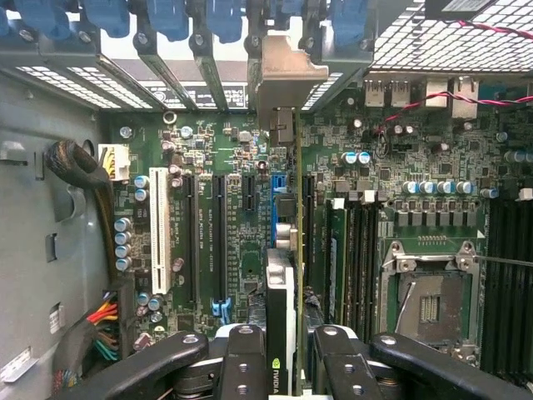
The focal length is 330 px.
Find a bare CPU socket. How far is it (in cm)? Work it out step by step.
Position in the image: (429, 304)
Endpoints: (402, 307), (469, 309)
Size in the image = √((469 − 402)² + (309 − 307)²) = 67 px
True size ≈ 5.3 cm
Depth = focal length × true size / size in the image = 330 × 5.3 / 67 = 26.1 cm
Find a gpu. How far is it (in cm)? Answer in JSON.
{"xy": [281, 300], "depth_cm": 12.4}
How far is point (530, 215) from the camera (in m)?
0.240
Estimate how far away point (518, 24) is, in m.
0.134
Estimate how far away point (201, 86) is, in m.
0.168
